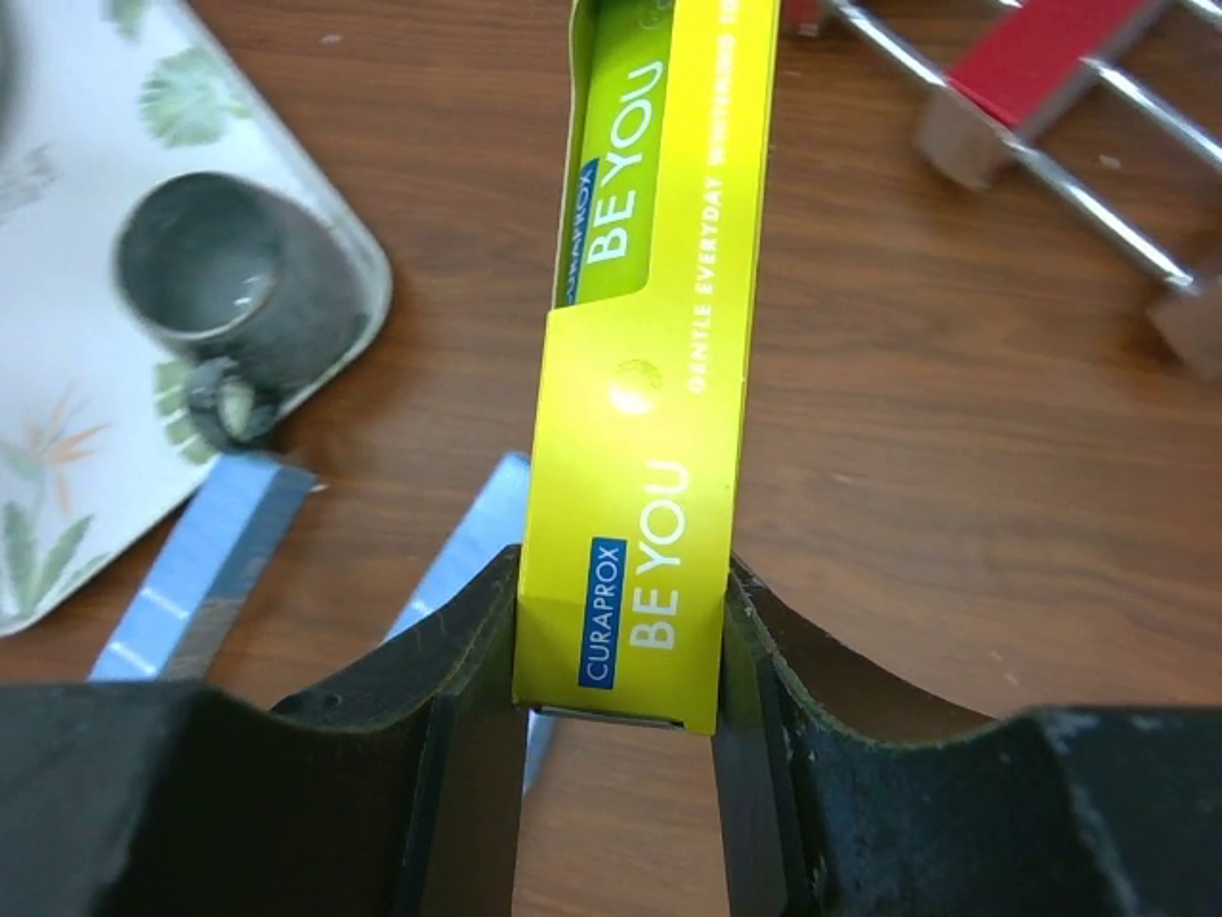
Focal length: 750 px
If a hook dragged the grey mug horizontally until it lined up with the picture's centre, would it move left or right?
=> Right.
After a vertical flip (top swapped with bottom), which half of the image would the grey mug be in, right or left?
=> Left.
